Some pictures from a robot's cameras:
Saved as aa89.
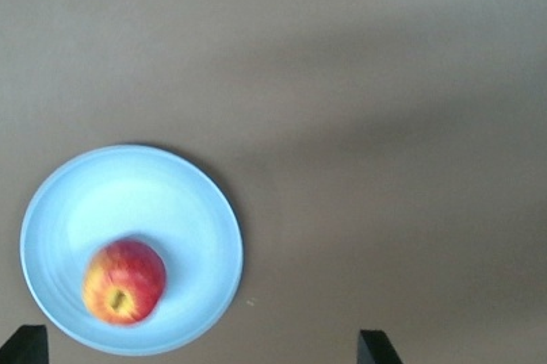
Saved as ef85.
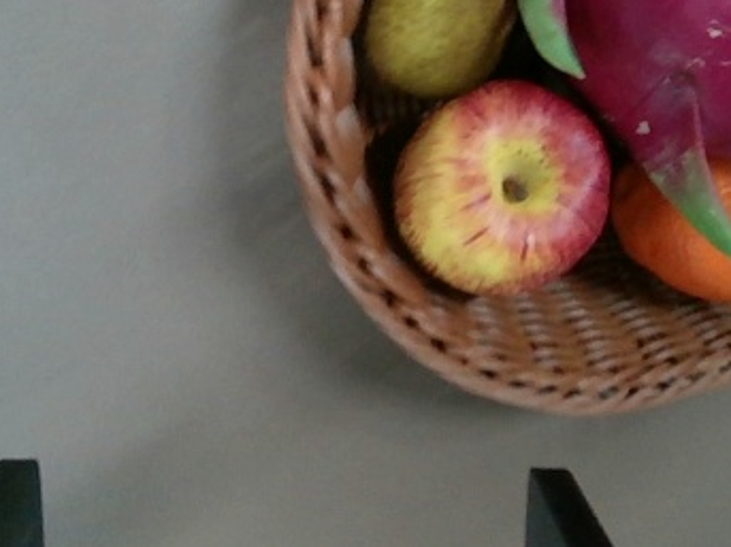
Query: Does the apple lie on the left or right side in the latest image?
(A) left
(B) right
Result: (B)
